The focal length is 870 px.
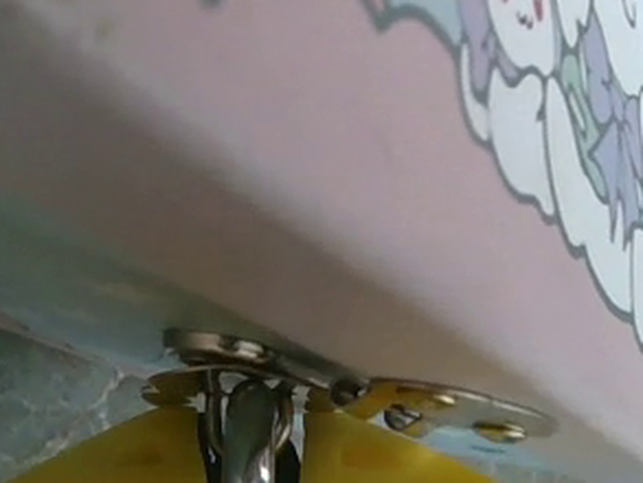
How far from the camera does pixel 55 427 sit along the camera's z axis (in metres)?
0.12

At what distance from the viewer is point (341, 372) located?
0.270 feet

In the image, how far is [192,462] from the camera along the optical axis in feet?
0.27

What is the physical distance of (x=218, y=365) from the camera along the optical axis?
8.1cm

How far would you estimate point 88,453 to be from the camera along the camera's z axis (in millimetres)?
82

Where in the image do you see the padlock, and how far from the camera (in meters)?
[249, 459], 0.076 meters

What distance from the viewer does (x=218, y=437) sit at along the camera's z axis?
0.08 meters

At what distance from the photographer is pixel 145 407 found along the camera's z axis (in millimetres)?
138

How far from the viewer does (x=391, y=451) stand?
85 millimetres
